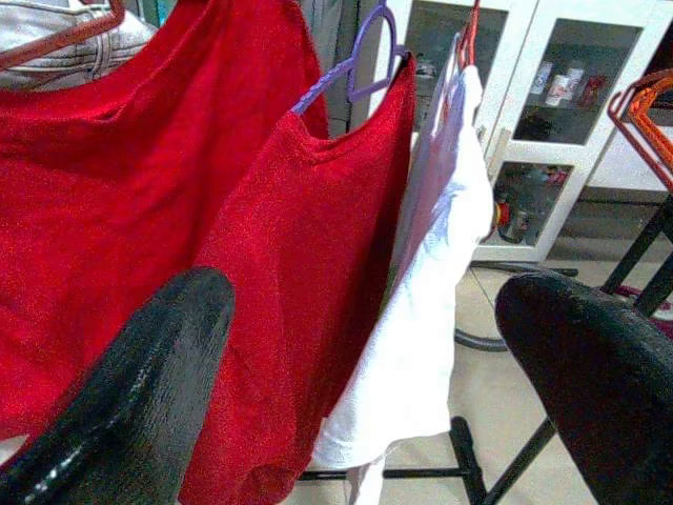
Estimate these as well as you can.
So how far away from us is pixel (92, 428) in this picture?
56 mm
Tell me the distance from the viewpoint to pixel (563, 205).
1186 mm
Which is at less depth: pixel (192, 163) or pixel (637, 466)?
pixel (637, 466)
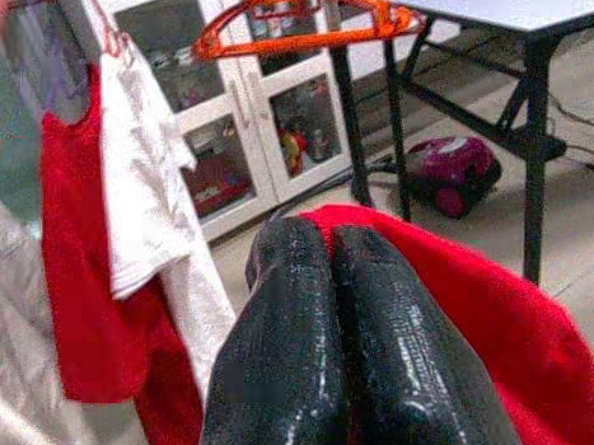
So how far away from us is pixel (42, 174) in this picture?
550 mm
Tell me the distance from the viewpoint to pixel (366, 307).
71 mm
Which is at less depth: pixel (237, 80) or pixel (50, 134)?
pixel (50, 134)
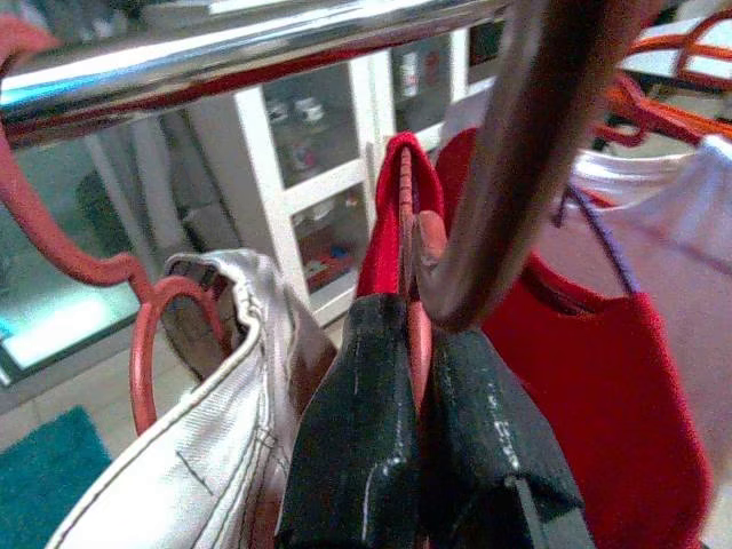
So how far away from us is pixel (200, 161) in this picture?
1012 mm
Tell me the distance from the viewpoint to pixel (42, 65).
130 mm
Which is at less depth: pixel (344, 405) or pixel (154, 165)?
pixel (344, 405)
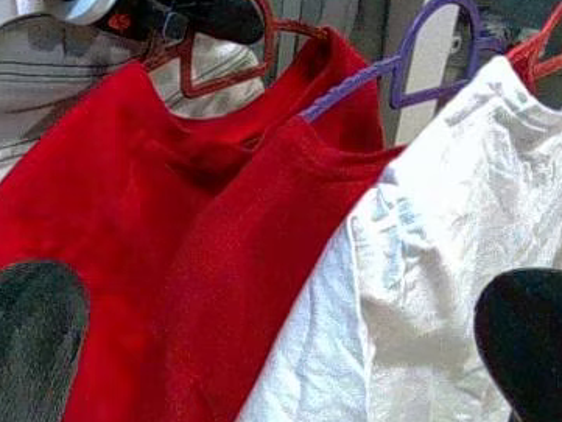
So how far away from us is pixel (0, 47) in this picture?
322 mm
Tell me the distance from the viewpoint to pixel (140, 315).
373 mm
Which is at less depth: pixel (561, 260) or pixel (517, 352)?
pixel (517, 352)
